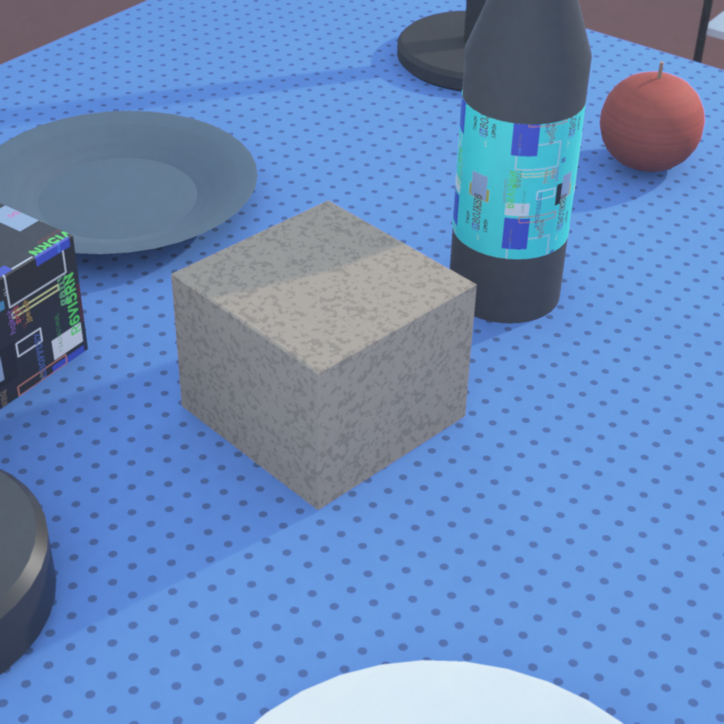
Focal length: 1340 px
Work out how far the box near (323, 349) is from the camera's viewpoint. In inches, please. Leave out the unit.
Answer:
21.6
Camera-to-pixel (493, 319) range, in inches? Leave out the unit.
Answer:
27.4
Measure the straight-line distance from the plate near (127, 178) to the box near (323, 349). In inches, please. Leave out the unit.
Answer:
11.7
